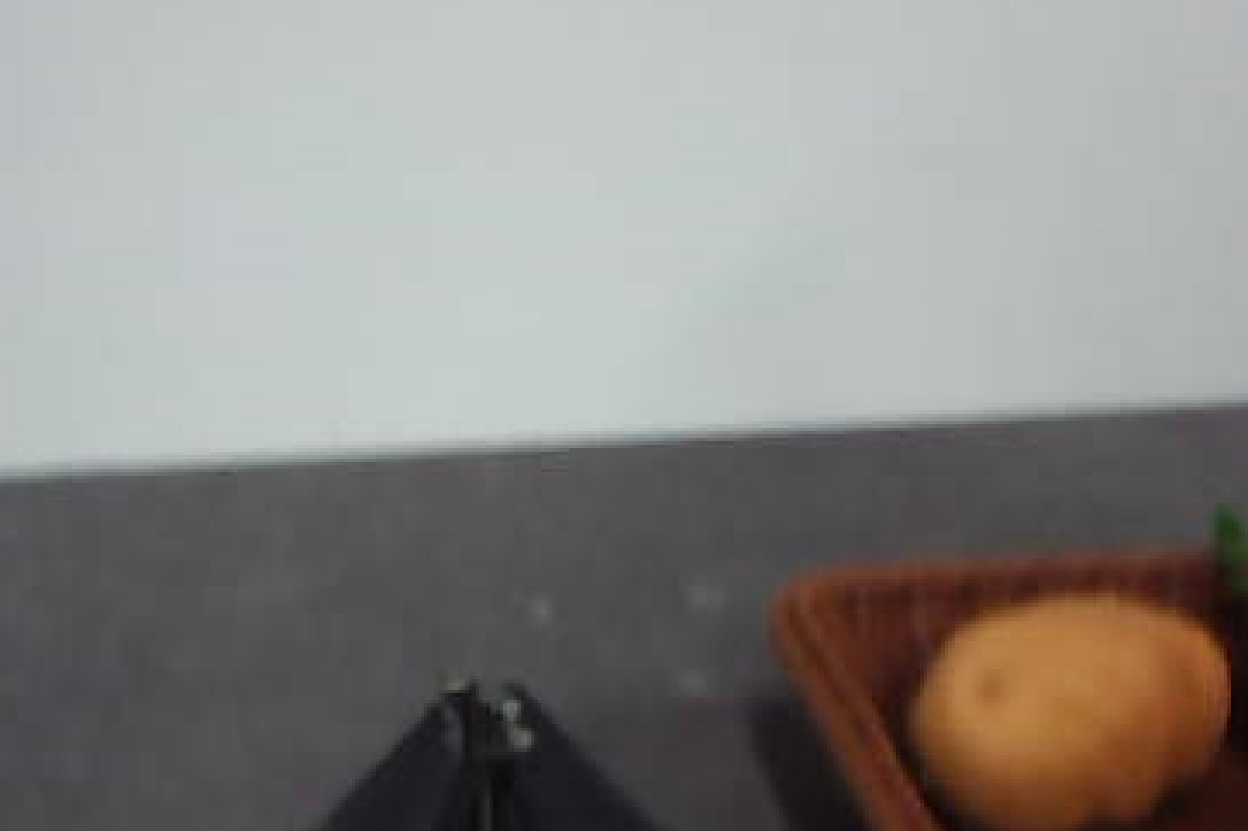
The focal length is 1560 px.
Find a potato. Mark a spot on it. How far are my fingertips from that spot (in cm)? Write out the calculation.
Where the fingertips would meet: at (483, 739), depth: about 13.3 cm
Potato: at (1067, 712), depth: about 41.2 cm
Forward = object depth - fingertip depth = 41.2 - 13.3 = 27.9 cm
Right of the fingertips: about 15.3 cm
Down from the fingertips: about 4.9 cm
Total distance = sqrt(forward^2 + right^2 + down^2) = sqrt(27.9^2 + 15.3^2 + 4.9^2) = 32.2 cm
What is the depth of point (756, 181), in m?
0.759
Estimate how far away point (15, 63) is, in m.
0.712
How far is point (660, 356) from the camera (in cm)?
78.6
